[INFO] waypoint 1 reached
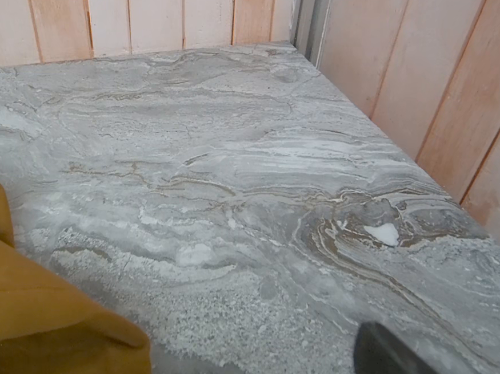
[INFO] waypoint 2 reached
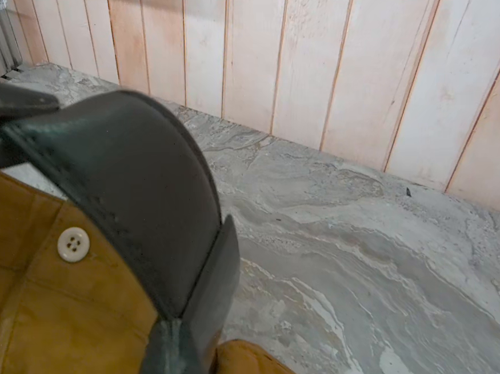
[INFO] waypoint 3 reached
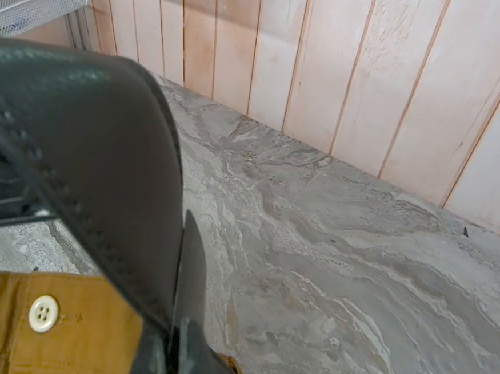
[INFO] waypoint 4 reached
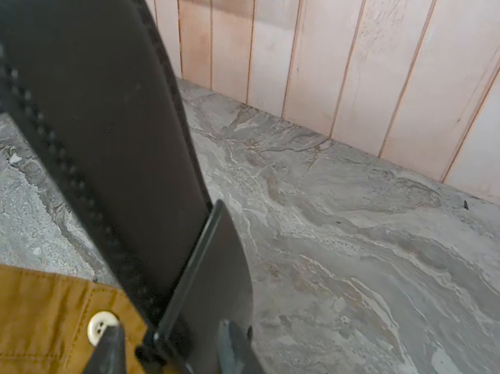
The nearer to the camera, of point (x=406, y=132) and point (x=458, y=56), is point (x=458, y=56).
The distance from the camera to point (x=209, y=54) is 62.9 cm.
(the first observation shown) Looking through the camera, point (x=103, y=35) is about 42.9 cm away.
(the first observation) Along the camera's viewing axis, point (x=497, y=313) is 25.4 cm out.
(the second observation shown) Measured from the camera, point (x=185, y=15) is 50.0 cm away.
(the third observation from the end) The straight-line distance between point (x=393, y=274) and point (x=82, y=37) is 56.4 cm.
